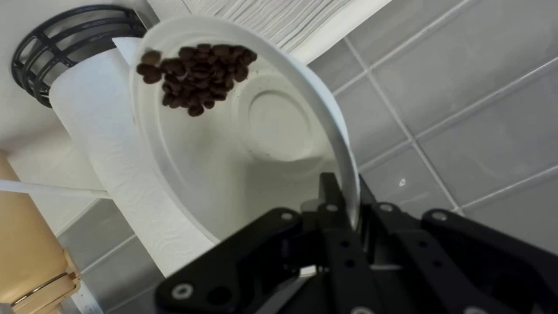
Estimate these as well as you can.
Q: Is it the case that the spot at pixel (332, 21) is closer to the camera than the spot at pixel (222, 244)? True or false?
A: False
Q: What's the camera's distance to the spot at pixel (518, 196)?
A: Somewhere near 358 millimeters.
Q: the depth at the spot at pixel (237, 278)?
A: The camera is 90 millimeters from the spot at pixel (237, 278).
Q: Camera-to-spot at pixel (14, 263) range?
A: Depth: 418 millimeters.
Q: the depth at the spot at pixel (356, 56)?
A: 391 millimeters from the camera.
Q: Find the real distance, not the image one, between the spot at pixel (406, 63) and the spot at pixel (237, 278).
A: About 353 millimeters, straight-line.
